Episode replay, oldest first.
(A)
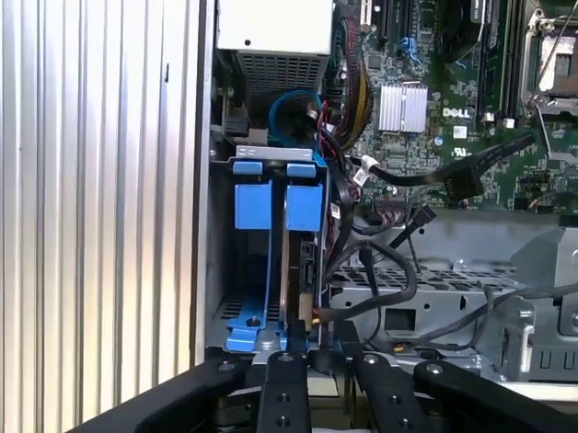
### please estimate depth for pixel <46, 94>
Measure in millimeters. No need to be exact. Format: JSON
{"result_mm": 355}

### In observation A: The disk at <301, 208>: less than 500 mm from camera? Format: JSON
{"result": true}

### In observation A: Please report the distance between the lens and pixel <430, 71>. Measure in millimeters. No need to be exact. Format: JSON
{"result_mm": 342}

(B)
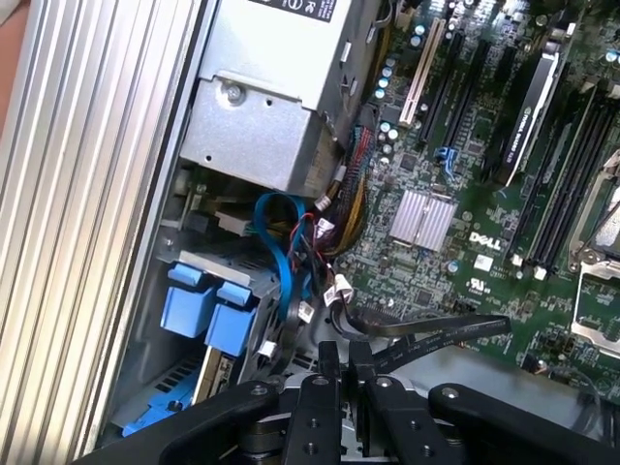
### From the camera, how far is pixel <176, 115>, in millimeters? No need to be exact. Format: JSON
{"result_mm": 198}

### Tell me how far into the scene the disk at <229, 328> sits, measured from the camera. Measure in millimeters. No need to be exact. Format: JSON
{"result_mm": 216}

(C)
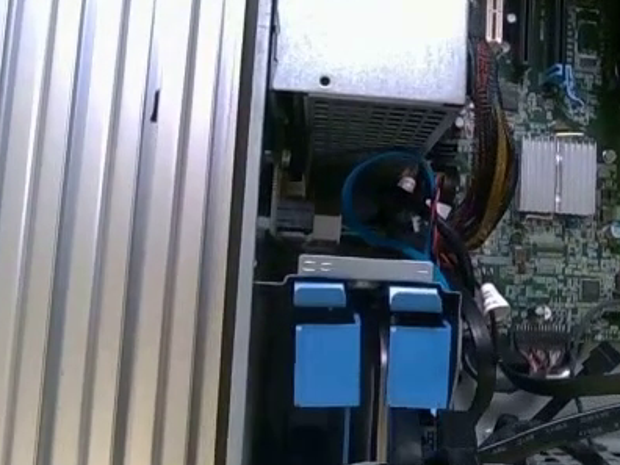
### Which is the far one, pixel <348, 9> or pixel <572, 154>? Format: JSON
{"result": "pixel <572, 154>"}

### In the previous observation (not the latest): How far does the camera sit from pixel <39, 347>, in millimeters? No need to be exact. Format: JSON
{"result_mm": 420}

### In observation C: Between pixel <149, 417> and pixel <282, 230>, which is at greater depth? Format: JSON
{"result": "pixel <149, 417>"}

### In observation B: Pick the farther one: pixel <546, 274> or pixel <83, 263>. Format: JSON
{"result": "pixel <83, 263>"}

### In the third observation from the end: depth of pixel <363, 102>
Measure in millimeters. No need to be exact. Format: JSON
{"result_mm": 269}

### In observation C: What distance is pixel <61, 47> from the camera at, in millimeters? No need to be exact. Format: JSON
{"result_mm": 369}

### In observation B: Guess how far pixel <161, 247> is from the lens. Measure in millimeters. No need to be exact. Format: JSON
{"result_mm": 226}

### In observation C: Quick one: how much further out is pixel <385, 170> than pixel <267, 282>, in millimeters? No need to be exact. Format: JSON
{"result_mm": 58}

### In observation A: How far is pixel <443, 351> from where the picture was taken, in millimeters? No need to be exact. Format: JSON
{"result_mm": 263}

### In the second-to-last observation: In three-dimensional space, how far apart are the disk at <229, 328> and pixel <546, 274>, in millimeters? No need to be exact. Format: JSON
{"result_mm": 246}

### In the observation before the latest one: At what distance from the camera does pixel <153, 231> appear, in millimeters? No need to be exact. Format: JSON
{"result_mm": 210}

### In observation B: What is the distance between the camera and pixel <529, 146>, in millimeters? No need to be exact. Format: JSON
{"result_mm": 239}

